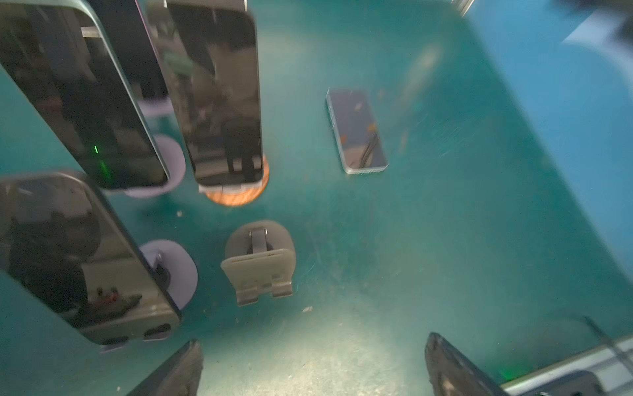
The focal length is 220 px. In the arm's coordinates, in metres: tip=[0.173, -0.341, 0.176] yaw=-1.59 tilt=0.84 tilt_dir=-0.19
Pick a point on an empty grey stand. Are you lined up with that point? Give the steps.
Empty grey stand: at (258, 262)
Going straight down, the gripper lands at: (282, 325)
Gap right in the picture ≈ -0.027 m
Gap up in the picture ≈ 0.048 m
Picture right, in the arm's axes = (cos(yaw), sin(yaw)) = (cos(-1.59), sin(-1.59)) = (-0.019, -1.000)
Picture up, in the arm's axes = (-sin(yaw), cos(yaw)) = (1.000, -0.019)
Move = gap right · picture right + gap up · picture up = -0.027 · (-0.019, -1.000) + 0.048 · (1.000, -0.019) = (0.049, 0.026) m
Goal = tip + move = (0.173, -0.341) + (0.049, 0.026) = (0.222, -0.315) m
Distance to move = √(0.049² + 0.026²) = 0.055 m
Lined up (within 0.02 m)? 0.055 ≥ 0.02, so no
